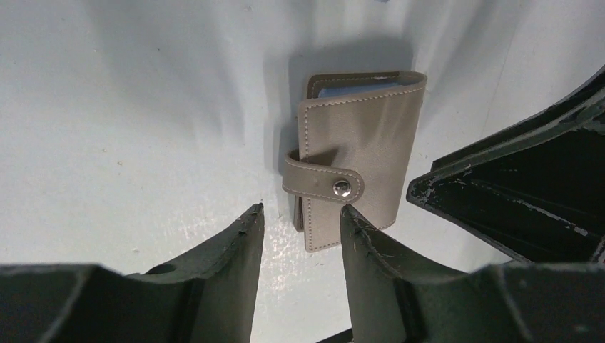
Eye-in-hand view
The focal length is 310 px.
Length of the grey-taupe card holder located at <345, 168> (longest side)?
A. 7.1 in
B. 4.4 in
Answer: B. 4.4 in
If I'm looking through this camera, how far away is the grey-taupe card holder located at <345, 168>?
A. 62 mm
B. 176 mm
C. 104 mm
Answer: B. 176 mm
